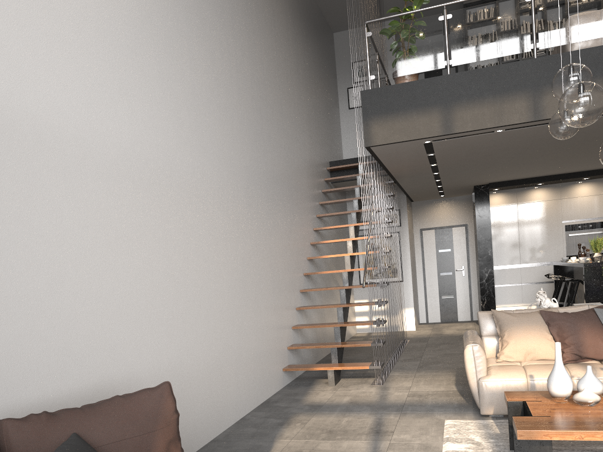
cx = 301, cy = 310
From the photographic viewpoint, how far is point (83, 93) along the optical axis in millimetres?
3097

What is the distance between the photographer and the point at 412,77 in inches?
226

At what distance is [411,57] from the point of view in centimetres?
547

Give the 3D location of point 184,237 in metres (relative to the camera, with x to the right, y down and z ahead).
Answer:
(-0.94, -0.58, 4.13)

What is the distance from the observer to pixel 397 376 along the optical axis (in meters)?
6.18

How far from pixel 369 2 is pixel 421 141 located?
107 inches

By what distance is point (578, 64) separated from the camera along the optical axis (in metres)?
3.00

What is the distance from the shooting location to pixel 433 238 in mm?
11072

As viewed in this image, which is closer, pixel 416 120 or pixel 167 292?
pixel 167 292

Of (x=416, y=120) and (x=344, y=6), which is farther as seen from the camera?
(x=344, y=6)

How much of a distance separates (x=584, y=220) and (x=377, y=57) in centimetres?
577

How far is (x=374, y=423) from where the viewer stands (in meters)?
4.44

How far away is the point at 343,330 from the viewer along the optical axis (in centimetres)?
658

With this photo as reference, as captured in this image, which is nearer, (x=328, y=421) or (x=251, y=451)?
(x=251, y=451)

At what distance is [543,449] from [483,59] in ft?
13.3

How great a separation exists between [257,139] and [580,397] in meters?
4.22

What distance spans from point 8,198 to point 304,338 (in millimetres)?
4883

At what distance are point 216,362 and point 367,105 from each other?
3.22 meters

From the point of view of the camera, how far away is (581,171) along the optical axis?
28.9ft

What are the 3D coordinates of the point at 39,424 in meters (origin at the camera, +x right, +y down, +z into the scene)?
(-1.04, 0.46, 2.05)

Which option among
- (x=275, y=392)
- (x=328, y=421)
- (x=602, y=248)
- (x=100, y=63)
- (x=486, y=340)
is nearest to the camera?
(x=100, y=63)

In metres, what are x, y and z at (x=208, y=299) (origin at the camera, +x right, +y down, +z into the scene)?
(-0.81, -0.09, 4.46)

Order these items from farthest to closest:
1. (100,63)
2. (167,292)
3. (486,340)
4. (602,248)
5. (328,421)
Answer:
(602,248)
(486,340)
(328,421)
(167,292)
(100,63)
